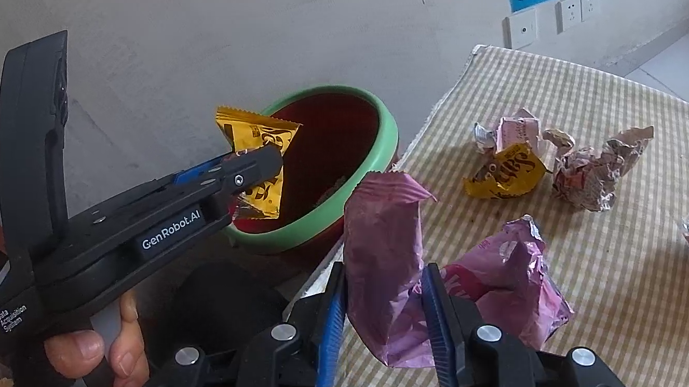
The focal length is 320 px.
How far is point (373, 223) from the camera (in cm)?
11.1
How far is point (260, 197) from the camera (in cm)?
17.8
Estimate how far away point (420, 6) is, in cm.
48.4
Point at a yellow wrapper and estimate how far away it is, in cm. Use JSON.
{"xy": [515, 169], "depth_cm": 26.2}
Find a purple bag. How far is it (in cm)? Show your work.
Location: (382, 225)
Endpoints: (345, 269), (421, 269)
Apparent span = 421 − 345 = 76 px
True span ≈ 2.8 cm
Depth = focal length × true span / apparent span = 320 × 2.8 / 76 = 11.8 cm
